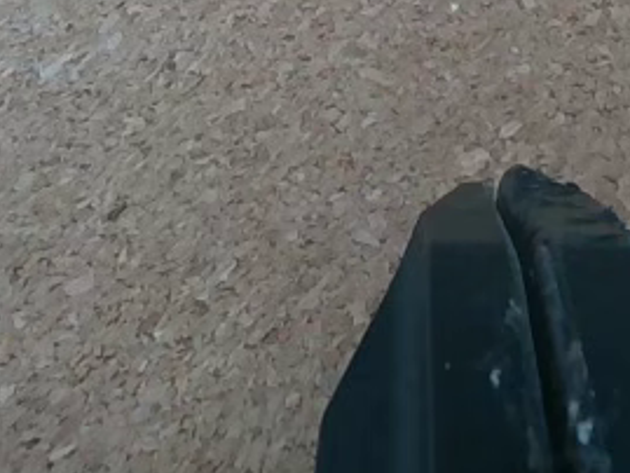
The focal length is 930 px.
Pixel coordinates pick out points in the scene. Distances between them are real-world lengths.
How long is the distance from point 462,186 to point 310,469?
0.111ft

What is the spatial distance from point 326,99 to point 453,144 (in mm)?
19

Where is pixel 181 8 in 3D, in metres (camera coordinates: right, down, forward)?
(-0.020, -0.034, 0.137)

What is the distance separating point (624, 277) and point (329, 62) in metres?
0.06

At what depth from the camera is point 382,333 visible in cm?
8.0

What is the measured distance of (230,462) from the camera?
9.6cm

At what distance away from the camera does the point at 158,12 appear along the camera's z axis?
5.39 inches

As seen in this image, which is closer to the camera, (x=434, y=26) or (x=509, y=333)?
(x=509, y=333)

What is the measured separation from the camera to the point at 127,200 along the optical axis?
11.7 centimetres

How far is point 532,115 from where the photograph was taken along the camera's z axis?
11.5 centimetres

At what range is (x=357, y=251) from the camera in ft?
0.35

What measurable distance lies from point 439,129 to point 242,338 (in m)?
0.04

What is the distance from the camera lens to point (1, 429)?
0.336 feet

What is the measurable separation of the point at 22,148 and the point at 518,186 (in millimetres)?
66

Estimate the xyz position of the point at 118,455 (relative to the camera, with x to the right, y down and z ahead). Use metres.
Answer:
(-0.020, 0.022, 0.098)

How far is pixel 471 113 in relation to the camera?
0.12 meters

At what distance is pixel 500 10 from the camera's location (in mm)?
127

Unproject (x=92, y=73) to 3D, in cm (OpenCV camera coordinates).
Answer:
(-3.1, -2.3, 13.1)

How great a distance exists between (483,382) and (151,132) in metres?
0.07

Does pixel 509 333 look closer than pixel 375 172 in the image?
Yes
